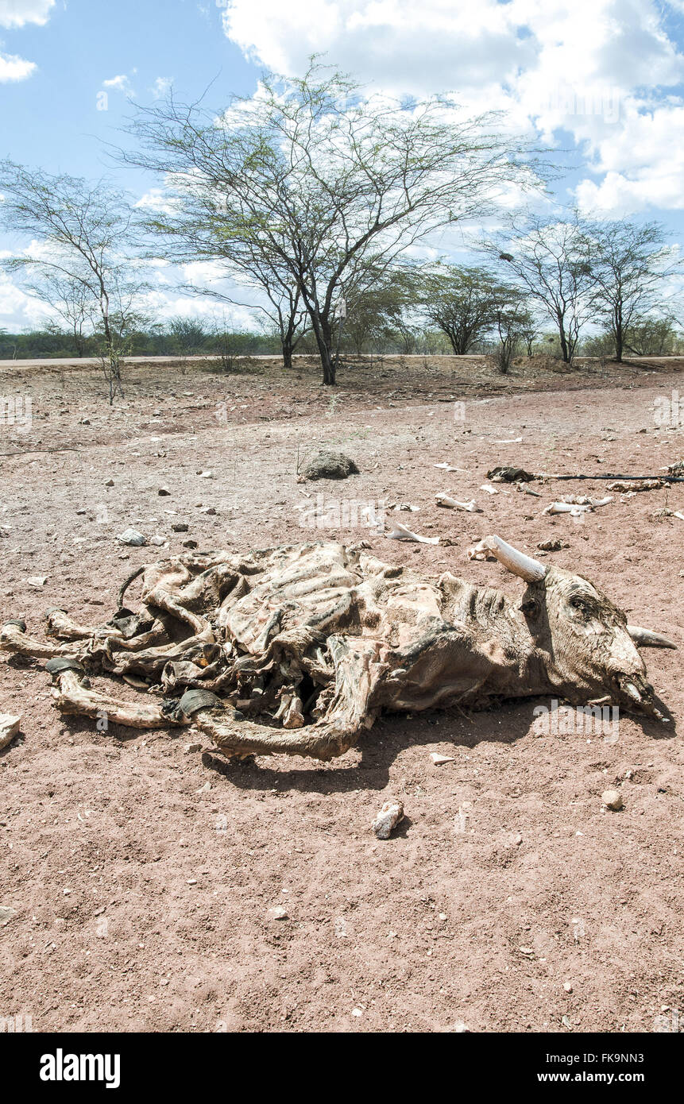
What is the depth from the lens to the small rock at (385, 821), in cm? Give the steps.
Edges: (400, 801), (377, 838)
Physical span across the view ~ 17.6 cm
Span in the image = sqrt((400 - 377)**2 + (838 - 801)**2) = 44 px
Focal length ~ 690 px
Distance = focal length * physical span / span in the image = 690 * 17.6 / 44 = 276.0 cm
